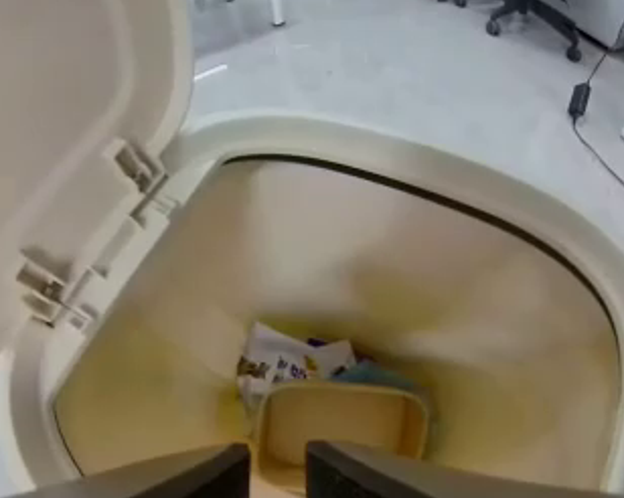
Depth to the spot at pixel (495, 136), please. Answer: 75.0cm
I want to know how far the spot at pixel (519, 219) is from the camera. Answer: 13.4cm
What's the depth to the spot at pixel (252, 67)? Answer: 96.9cm
Along the viewing direction, how far away is the spot at pixel (523, 162)? Answer: 70.2cm
Range to the spot at pixel (276, 84)? Answer: 89.6cm
